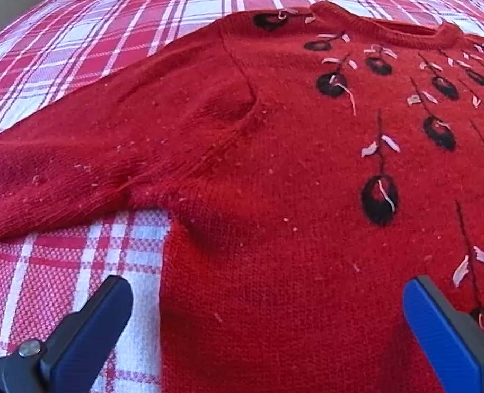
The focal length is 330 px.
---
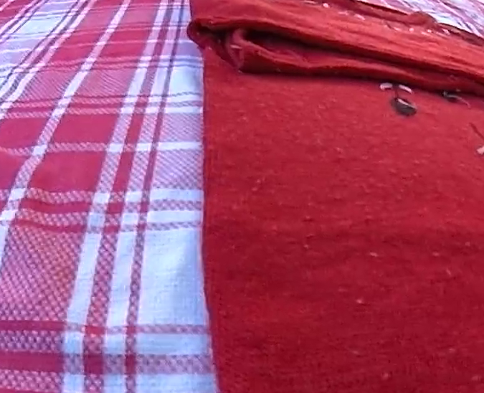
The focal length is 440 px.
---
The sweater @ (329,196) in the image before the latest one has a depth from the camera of 14.3 centimetres.
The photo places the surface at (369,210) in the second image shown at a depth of 17.8 centimetres.
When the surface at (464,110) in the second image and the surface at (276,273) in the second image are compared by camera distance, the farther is the surface at (464,110) in the second image.
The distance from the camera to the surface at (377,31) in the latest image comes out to 37.3 centimetres.
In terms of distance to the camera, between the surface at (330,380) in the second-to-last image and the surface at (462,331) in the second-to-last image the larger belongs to the surface at (330,380) in the second-to-last image.
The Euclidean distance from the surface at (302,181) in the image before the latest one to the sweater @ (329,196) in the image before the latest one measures 1.5 centimetres.
